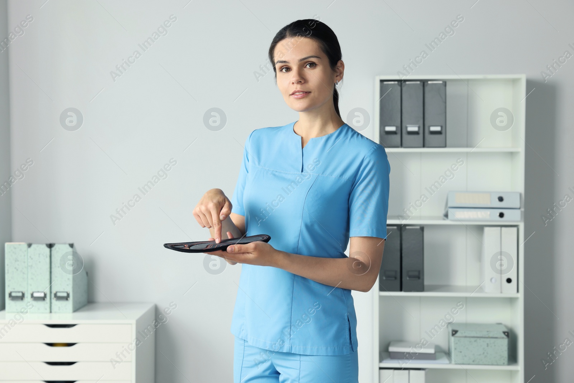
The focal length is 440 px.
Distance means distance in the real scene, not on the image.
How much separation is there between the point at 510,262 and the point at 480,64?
106cm

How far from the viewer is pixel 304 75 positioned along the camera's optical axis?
100 centimetres

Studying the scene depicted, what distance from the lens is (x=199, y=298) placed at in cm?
245

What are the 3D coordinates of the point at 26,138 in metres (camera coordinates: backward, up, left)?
(-2.44, 0.29, 1.44)

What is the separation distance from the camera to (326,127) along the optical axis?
1101mm

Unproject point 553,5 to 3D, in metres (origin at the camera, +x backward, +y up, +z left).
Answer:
(-2.37, 1.00, -1.43)

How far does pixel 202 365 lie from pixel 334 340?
1.70 m

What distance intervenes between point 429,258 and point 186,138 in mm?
1479

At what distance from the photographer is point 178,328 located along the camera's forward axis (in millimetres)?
2453

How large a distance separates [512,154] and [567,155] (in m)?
0.31

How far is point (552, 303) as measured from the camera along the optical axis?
2.38m

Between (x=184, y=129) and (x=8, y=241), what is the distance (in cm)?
114

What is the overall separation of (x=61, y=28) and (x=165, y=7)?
582 mm

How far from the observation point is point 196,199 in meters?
2.46

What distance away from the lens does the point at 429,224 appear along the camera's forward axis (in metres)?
2.39

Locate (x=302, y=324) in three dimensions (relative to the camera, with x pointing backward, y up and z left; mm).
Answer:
(-997, -300, -36)

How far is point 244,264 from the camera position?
1.10 m

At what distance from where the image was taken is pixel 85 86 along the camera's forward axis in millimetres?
2432
